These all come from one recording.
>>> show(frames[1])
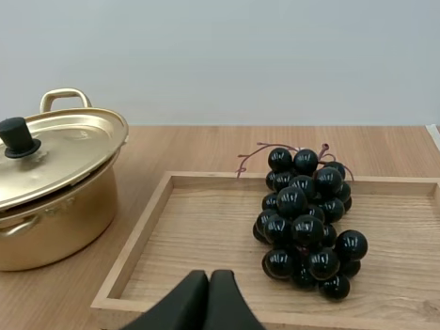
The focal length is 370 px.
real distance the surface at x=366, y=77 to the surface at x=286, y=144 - 0.122 m
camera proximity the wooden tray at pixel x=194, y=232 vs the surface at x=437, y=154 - the wooden tray at pixel x=194, y=232
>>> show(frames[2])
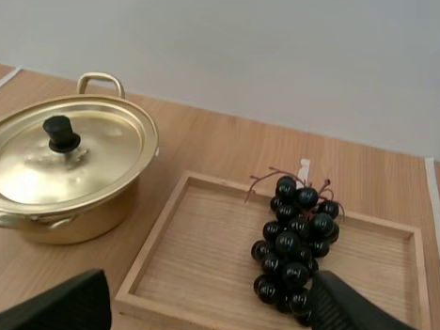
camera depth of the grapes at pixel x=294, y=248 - 0.290 m
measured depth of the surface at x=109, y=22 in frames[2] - 0.485 m
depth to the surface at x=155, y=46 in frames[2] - 0.487 m
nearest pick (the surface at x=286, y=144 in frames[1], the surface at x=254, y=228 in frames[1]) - the surface at x=254, y=228 in frames[1]
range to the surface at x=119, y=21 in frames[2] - 0.478 m
